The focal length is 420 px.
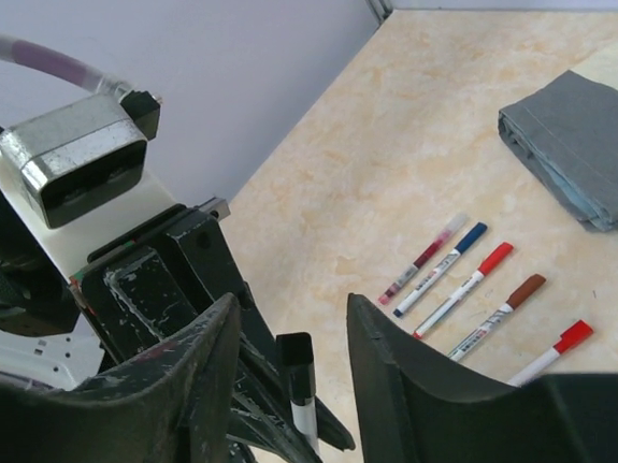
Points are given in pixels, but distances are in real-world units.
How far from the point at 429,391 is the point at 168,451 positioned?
0.039m

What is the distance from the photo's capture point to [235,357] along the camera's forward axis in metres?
0.122

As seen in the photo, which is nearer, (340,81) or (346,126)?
(346,126)

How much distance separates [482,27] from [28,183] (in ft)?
2.292

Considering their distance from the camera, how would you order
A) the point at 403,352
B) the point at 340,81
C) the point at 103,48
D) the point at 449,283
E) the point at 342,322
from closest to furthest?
the point at 403,352 < the point at 449,283 < the point at 342,322 < the point at 103,48 < the point at 340,81

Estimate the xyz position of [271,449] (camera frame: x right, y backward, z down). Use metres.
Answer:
(-0.017, -0.188, 0.099)

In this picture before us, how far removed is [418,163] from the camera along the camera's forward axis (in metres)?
0.580

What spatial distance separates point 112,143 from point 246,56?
699 millimetres

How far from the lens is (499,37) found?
24.47 inches

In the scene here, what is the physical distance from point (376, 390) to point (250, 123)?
801mm

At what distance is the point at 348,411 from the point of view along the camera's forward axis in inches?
17.69

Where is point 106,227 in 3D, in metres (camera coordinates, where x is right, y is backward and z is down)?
(-0.085, -0.176, -0.002)

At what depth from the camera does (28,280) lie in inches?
9.68

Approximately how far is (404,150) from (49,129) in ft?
1.728

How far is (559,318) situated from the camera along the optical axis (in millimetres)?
383

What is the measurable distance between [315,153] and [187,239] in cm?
57.0

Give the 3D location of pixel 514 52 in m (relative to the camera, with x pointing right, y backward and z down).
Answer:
(0.286, -0.588, -0.250)

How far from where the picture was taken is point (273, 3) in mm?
766

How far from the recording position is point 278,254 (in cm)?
64.4

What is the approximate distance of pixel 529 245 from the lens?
434 millimetres

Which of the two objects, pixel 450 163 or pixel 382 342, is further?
pixel 450 163

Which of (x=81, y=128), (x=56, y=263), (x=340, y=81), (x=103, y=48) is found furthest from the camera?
(x=340, y=81)
